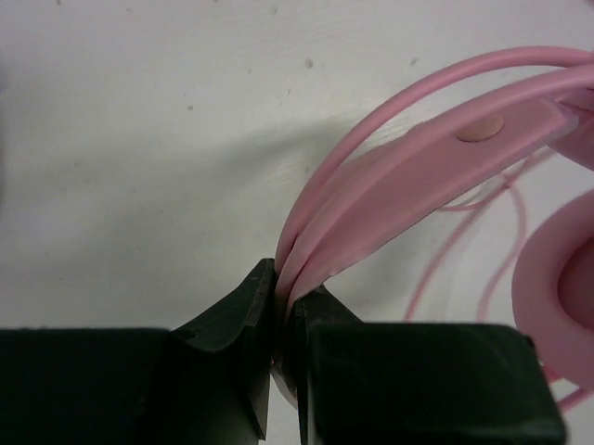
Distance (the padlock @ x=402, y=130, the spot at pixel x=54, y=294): padlock not found
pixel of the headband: x=445, y=153
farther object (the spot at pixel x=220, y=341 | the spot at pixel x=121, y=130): the spot at pixel x=121, y=130
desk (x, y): x=140, y=139
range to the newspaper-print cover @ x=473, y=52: not found
